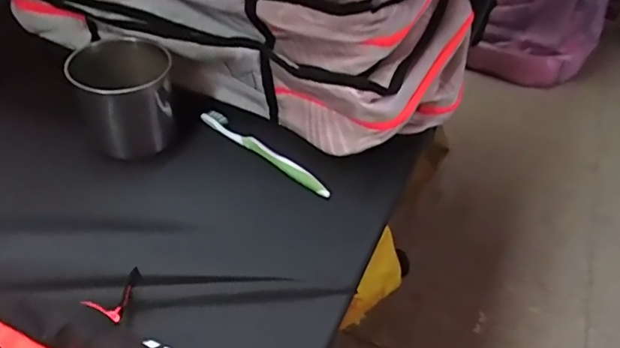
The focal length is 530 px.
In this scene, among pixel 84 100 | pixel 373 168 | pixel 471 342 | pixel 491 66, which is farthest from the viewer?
pixel 491 66

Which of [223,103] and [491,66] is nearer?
[223,103]

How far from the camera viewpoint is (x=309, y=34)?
53.4cm

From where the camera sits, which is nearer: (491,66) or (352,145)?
(352,145)

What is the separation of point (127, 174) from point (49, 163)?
3.36 inches

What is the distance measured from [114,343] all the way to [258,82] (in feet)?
1.027

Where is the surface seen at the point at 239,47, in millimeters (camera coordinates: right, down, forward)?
(-72, -128, 531)

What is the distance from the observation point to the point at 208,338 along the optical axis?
1.419 feet

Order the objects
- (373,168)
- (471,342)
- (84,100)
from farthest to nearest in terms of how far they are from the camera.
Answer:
(471,342) → (373,168) → (84,100)

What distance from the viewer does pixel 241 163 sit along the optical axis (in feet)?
1.894

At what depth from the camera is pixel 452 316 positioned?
1.329 metres

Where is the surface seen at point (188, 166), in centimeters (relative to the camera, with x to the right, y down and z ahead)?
(-13.3, -0.9, 57.5)

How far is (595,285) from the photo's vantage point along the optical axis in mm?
1439

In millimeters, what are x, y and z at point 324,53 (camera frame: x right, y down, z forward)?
(15, -126, 548)

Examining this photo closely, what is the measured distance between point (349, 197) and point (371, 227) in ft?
0.125

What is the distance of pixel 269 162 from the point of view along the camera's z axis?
0.577 metres

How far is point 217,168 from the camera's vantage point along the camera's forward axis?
57.1 cm

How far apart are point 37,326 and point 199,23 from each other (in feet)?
1.213

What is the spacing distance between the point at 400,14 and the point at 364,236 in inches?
8.80

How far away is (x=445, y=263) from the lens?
54.22 inches

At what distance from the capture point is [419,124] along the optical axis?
0.631 meters

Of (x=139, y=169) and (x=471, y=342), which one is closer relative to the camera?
(x=139, y=169)

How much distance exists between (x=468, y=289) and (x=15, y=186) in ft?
3.643
